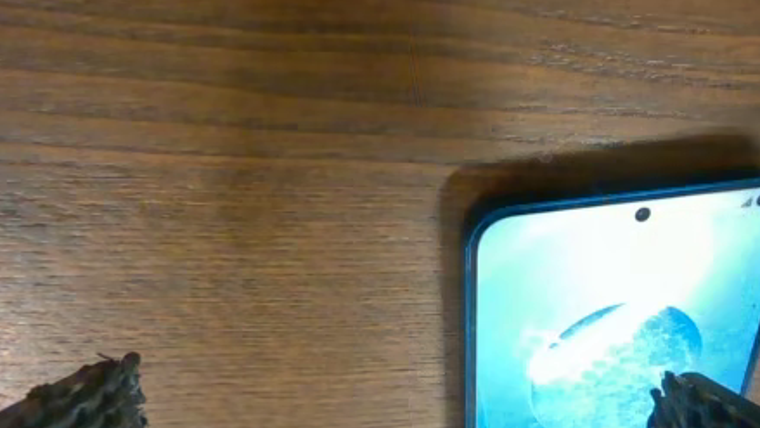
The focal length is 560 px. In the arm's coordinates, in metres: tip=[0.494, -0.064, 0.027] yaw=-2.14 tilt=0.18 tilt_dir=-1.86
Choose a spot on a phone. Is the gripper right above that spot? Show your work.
Phone: pixel (622, 283)
Where the gripper would land: (380, 290)
Gap right in the picture: about 0.053 m
Gap up in the picture: about 0.002 m
Picture right, in the arm's axes = (cos(yaw), sin(yaw)) = (cos(-2.14), sin(-2.14)) = (-0.539, -0.842)
Picture up, in the arm's axes = (-sin(yaw), cos(yaw)) = (0.842, -0.539)
Move = gap right * picture right + gap up * picture up = 0.053 * (-0.539, -0.842) + 0.002 * (0.842, -0.539) = (-0.027, -0.046) m
Goal = tip + move = (0.494, -0.064) + (-0.027, -0.046) = (0.467, -0.110) m
Distance to move = sqrt((-0.027)^2 + (-0.046)^2) = 0.053 m
Lined up (within 0.02 m)? 0.053 >= 0.02, so no
